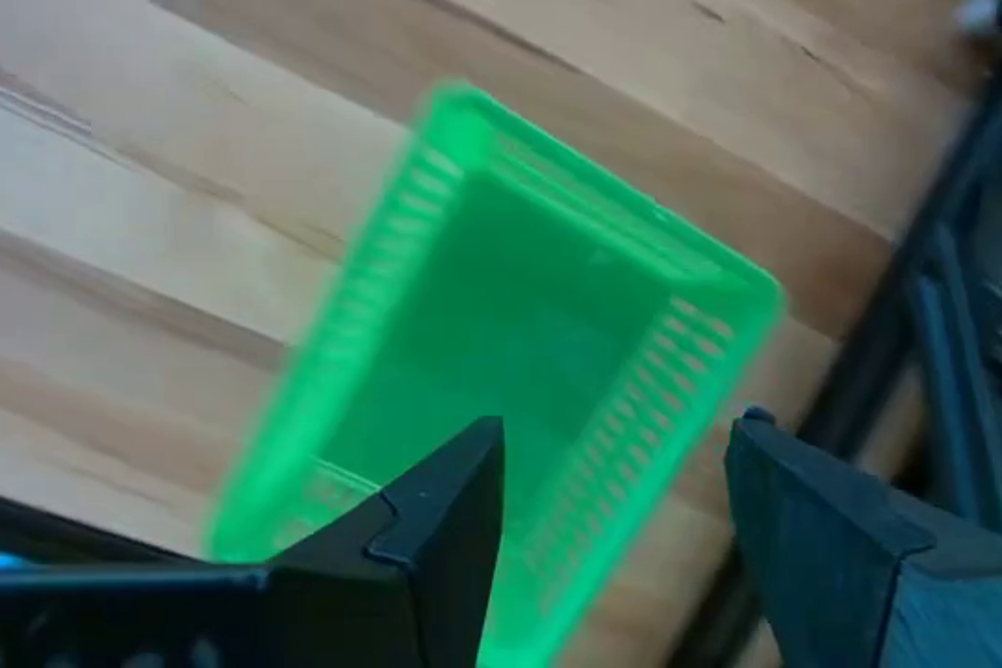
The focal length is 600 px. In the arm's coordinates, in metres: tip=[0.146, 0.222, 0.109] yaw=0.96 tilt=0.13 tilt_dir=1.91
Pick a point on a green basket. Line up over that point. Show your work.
Green basket: pixel (537, 305)
Spot straight below the gripper: (567, 303)
Offset right in the image ≈ -0.012 m
Offset up in the image ≈ -0.001 m
Image right, in the arm's axes = (cos(yaw), sin(yaw)) = (cos(0.96), sin(0.96)) = (0.574, 0.819)
Image up, in the arm's axes = (-sin(yaw), cos(yaw)) = (-0.819, 0.574)
Move = offset right × image right + offset up × image up = -0.012 × (0.574, 0.819) + (-0.001) × (-0.819, 0.574) = (-0.006, -0.010) m
Target = tip + move = (0.146, 0.222) + (-0.006, -0.010) = (0.140, 0.212) m
Distance to move = √((-0.006)² + (-0.010)²) = 0.012 m
Lined up to begin with (within 0.02 m)? 0.012 < 0.02, so yes
